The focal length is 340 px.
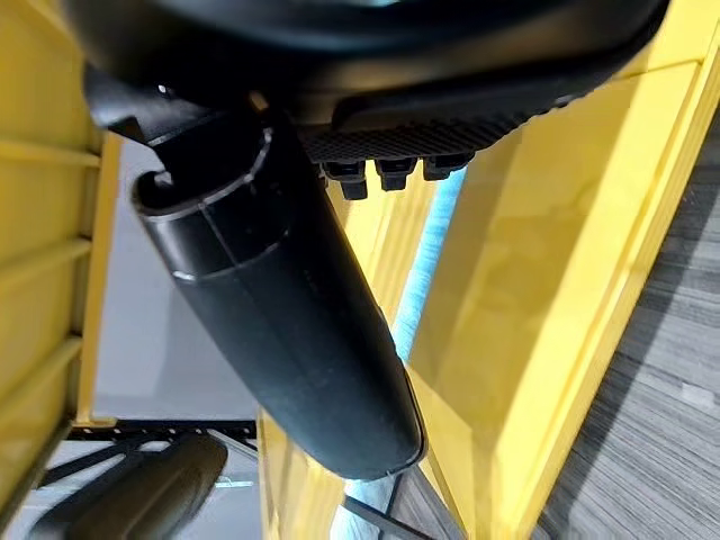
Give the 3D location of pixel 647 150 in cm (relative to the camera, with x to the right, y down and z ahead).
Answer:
(13.9, -6.4, 16.4)

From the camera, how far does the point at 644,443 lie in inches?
6.53

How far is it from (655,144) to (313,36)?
19.1cm

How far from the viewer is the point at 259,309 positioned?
63 mm

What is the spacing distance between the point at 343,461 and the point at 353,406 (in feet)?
0.072

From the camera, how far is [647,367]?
169mm

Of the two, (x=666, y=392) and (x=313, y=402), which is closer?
(x=313, y=402)

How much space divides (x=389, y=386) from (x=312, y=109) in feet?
0.196

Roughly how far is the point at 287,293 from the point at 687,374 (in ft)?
0.624

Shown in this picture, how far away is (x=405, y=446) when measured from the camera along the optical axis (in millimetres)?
90

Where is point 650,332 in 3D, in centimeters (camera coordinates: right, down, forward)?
(14.5, 2.5, 16.9)

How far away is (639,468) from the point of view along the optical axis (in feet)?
0.544

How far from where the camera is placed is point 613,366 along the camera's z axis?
183 mm

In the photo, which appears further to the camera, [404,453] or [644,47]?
[404,453]

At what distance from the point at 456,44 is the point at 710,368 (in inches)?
7.21

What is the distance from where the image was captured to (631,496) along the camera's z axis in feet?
0.545

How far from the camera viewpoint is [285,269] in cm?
6.2

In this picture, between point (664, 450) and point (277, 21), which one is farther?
point (664, 450)

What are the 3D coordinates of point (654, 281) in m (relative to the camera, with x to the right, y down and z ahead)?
(0.148, 0.000, 0.171)

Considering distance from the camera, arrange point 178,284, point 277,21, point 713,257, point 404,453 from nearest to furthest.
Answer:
1. point 277,21
2. point 178,284
3. point 404,453
4. point 713,257

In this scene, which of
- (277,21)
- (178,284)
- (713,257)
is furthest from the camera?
(713,257)

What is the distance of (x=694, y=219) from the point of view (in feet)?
0.517

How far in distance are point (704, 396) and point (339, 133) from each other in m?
0.192
